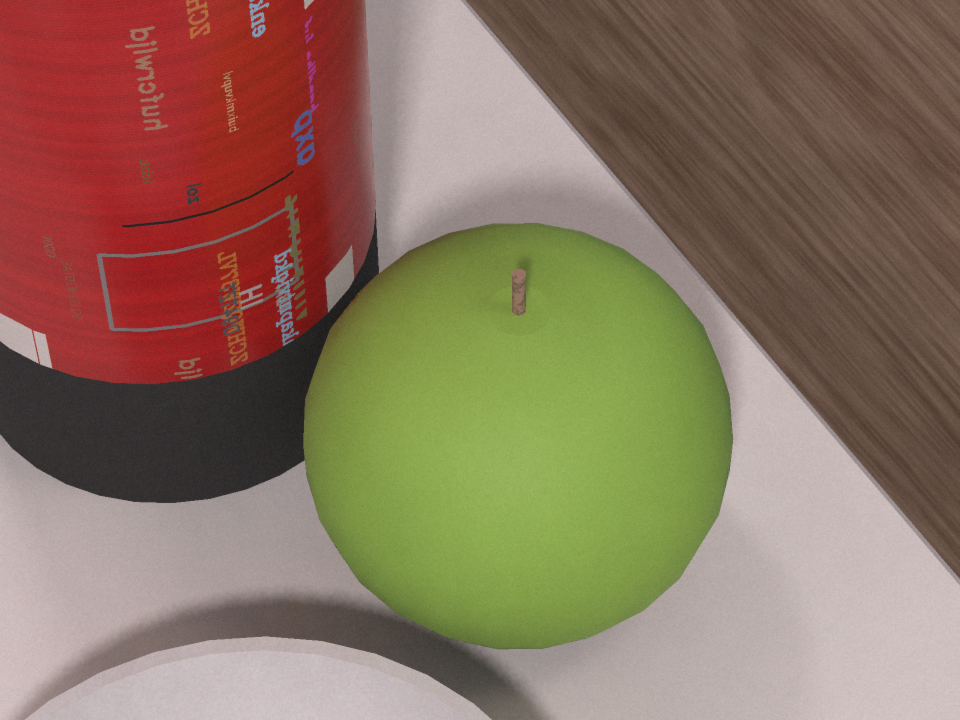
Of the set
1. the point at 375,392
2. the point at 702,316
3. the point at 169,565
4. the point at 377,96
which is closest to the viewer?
the point at 375,392

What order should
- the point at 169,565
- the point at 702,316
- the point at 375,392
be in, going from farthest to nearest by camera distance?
the point at 702,316
the point at 169,565
the point at 375,392

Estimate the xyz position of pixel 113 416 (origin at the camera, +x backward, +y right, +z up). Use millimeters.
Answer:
(-542, -72, -11)

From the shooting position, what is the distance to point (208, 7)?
46.0 centimetres

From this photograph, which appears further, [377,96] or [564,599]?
[377,96]

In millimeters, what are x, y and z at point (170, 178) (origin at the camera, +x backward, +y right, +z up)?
(-488, -55, 32)

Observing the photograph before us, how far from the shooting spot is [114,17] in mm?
455

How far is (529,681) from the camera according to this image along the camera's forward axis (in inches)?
21.15

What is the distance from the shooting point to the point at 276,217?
509 millimetres

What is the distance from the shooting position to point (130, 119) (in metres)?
0.475

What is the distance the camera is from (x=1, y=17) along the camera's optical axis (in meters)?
0.458

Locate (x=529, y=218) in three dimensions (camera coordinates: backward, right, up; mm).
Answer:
(-611, 11, 31)

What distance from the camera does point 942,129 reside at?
1.901 m

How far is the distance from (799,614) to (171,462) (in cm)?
12.9

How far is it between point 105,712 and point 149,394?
66 mm

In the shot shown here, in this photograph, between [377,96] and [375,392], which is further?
[377,96]

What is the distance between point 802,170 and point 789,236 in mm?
61

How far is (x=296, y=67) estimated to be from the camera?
0.486 m

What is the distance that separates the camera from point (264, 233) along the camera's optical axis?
1.674ft

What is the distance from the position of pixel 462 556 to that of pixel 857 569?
0.099 metres

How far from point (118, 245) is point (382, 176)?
0.421ft

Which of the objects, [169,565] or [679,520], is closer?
[679,520]

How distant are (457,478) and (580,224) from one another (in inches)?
5.29
